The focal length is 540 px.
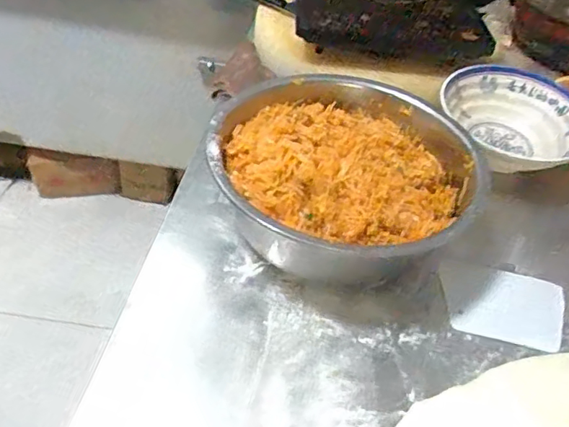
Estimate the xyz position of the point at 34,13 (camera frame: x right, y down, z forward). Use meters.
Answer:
(-0.626, -0.502, 1.356)

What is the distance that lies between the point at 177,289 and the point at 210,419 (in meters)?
0.15

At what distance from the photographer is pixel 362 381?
19.52 inches

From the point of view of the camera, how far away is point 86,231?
1.68m

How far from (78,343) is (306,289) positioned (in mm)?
1033

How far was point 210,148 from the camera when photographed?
0.54 metres

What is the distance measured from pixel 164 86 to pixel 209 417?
1.14 m

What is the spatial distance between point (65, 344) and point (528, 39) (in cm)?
126.3

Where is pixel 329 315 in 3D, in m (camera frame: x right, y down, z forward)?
(0.046, 0.103, 0.547)

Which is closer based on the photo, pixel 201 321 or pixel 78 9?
pixel 201 321

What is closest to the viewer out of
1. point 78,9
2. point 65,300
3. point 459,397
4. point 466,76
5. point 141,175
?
point 459,397

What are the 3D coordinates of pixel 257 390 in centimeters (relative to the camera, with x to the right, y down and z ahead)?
(-2.3, 15.6, 47.5)

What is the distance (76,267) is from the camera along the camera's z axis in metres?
1.57

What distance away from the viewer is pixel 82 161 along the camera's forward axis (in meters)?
1.72

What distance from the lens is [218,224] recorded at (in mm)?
619

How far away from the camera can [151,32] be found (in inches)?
52.64

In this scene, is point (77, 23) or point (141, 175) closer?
point (77, 23)

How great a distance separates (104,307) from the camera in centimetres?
146.9

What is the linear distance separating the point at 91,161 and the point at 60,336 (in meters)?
0.58

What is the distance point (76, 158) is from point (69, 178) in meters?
0.09

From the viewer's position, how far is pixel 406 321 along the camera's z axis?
0.55 meters

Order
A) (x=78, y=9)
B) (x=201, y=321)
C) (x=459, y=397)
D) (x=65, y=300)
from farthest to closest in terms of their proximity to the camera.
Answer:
(x=65, y=300), (x=78, y=9), (x=201, y=321), (x=459, y=397)

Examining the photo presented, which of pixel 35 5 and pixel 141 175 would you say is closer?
pixel 35 5
